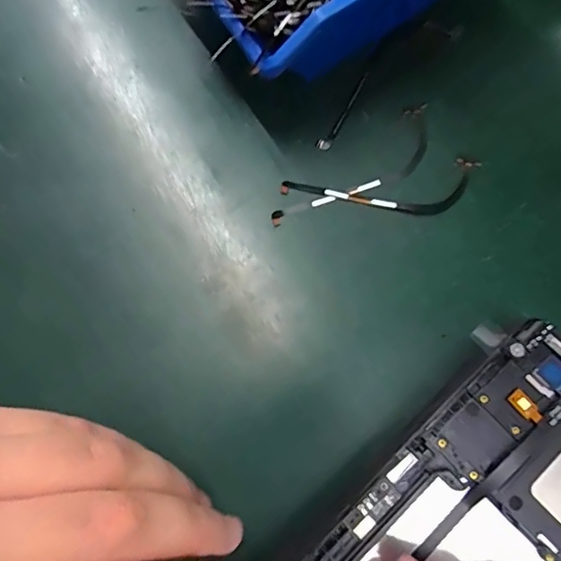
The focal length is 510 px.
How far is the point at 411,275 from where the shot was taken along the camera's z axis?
0.216 metres

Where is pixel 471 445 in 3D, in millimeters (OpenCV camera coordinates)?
(66, 57, 175)

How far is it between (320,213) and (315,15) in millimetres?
78

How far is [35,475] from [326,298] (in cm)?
12.7

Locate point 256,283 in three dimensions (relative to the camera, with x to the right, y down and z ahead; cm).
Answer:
(-1.0, 0.1, 21.3)

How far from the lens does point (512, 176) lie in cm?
22.6

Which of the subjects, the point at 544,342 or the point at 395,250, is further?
the point at 395,250

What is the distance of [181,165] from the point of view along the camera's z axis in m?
0.225

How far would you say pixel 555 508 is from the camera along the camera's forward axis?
0.567ft

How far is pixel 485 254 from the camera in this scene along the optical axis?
220 mm

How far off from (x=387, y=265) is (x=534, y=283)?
0.213ft

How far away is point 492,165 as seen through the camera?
22.5 centimetres

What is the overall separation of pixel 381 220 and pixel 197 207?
80mm

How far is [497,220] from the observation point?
0.223 metres

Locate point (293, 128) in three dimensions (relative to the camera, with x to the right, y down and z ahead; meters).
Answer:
(0.006, -0.070, 0.233)

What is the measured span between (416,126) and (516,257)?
73mm

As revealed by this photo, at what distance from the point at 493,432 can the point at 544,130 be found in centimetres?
13.7

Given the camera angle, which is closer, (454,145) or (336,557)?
(336,557)

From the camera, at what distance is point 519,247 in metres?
0.222

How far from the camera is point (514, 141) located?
0.226m

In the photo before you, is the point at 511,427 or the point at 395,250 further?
the point at 395,250
